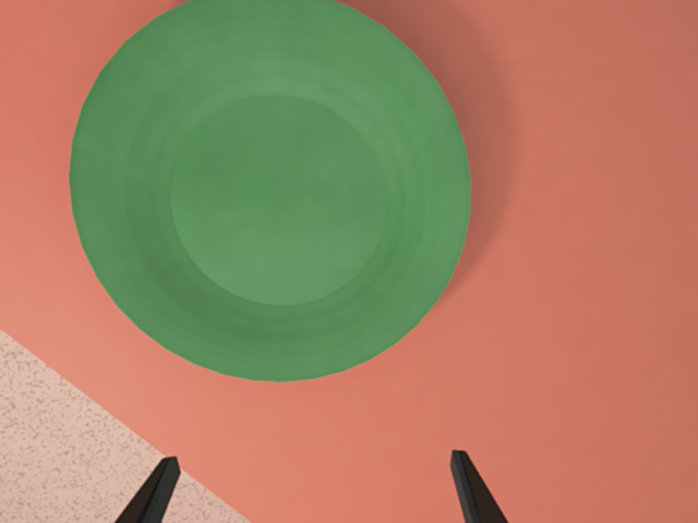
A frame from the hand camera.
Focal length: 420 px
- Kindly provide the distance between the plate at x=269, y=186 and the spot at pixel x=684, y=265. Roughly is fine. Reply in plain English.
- Roughly 0.33 m in a straight line.
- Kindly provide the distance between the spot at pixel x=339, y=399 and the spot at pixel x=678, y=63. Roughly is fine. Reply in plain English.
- Roughly 0.35 m in a straight line.
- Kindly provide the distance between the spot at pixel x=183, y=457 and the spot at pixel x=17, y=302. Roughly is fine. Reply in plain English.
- Roughly 0.18 m in a straight line.
